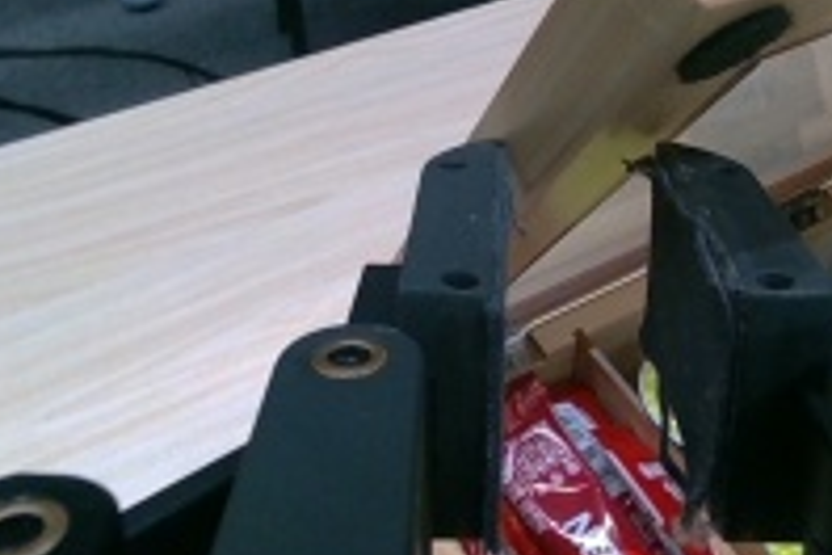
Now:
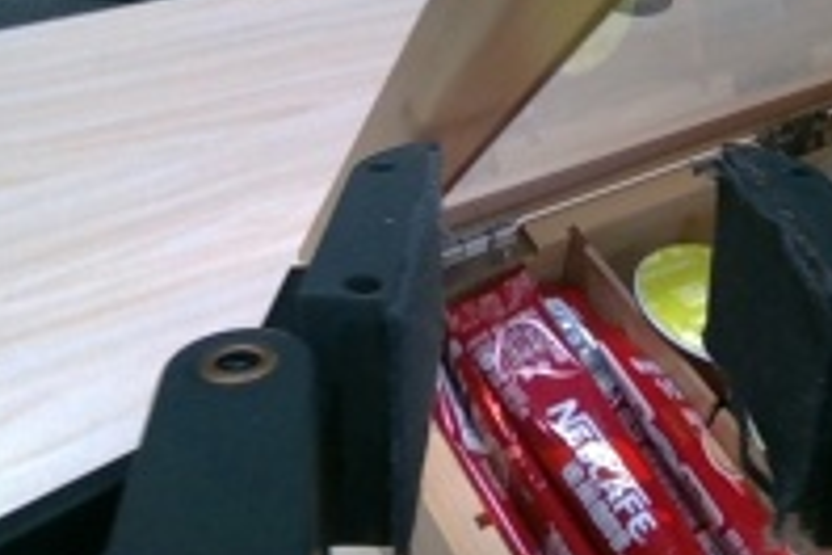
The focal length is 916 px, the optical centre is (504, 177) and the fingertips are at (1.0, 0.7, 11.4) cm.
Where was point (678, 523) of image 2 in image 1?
out of view
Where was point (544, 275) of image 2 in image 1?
[553, 379]
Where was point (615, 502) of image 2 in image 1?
out of view
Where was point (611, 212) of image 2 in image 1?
[613, 312]
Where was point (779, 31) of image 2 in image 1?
[766, 117]
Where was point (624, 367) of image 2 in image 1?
[631, 473]
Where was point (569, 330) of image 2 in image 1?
[578, 433]
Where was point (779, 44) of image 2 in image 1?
[767, 129]
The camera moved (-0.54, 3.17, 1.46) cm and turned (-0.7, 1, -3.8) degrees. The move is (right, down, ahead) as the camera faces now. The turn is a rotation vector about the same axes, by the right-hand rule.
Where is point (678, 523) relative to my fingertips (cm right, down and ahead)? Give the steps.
Match in image 1: out of view, so can't triangulate
Estimated depth ≈ 21.0 cm
Right of the camera = (x - centre x) × depth / focal length = (678 - 504) × 21.0 / 916 = 4.0 cm
Down from the camera = (y - centre y) × depth / focal length = (523 - 177) × 21.0 / 916 = 7.9 cm
Offset = (right, down, depth) - fingertips = (4.0, 7.9, 21.0) - (1.0, 0.7, 11.4) = (3.0, 7.2, 9.6) cm
Would the fingertips close on that exact spot? no
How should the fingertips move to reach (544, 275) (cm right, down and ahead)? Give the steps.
Match in image 1: (553, 379)
Lens distortion: small
With the camera's turn undone = (553, 379) rotated by (0.7, -1, 3.8) degrees = (524, 369)
Disparity in y = 369 - 275 = 94 px
Pixels from centre = 369 - 177 = 192 px
Depth = (focal length × move down - pixels from centre × move ahead) / disparity = (916 × 3.17 - 192 × 1.46) / 94 = (2903.72 - 280.32) / 94 = 2623.4 / 94 = 27.9 cm
Right of the camera = (x - centre x) × depth / focal length = (544 - 504) × 27.9 / 916 = 1.2 cm
Down from the camera = (y - centre y) × depth / focal length = (275 - 177) × 27.9 / 916 = 3.0 cm
Offset = (right, down, depth) - fingertips = (1.2, 3.0, 27.9) - (1.0, 0.7, 11.4) = (0.2, 2.3, 16.5) cm
Would the fingertips close on that exact spot? no
